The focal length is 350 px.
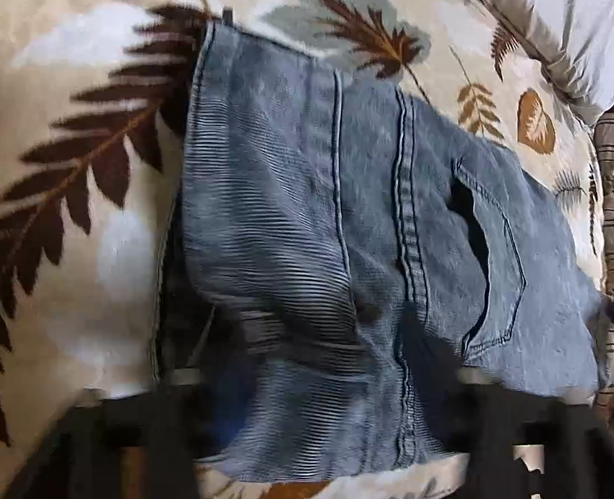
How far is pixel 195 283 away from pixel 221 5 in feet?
0.486

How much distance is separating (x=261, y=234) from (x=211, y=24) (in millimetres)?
89

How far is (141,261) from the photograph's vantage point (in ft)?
0.405

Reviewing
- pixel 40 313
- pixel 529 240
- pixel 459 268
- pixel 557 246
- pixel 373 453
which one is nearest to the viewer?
pixel 40 313

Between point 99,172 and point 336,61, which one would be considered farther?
point 336,61

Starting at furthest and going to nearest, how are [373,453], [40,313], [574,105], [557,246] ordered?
[574,105] > [557,246] > [373,453] > [40,313]

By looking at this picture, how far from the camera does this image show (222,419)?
80mm

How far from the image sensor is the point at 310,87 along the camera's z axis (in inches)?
5.48

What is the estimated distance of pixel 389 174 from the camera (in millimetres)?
154

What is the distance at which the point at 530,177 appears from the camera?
0.269 m

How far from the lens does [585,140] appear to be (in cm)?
54.2

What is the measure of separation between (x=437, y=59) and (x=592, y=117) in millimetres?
543

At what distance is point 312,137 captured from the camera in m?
0.136

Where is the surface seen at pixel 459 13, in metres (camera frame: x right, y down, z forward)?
(0.175, -0.272, 0.309)

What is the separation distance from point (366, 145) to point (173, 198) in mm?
87

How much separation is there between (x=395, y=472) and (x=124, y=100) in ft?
0.828

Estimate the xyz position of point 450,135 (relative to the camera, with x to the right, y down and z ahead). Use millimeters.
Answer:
(85, -67, 187)

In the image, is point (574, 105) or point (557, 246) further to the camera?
point (574, 105)

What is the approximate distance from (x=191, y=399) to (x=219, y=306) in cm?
4.1

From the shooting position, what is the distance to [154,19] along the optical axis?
130 millimetres

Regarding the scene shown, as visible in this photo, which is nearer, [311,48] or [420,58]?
[311,48]

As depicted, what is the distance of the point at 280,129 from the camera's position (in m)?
0.127

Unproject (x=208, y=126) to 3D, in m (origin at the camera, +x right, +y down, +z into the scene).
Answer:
(-0.035, -0.042, 0.113)
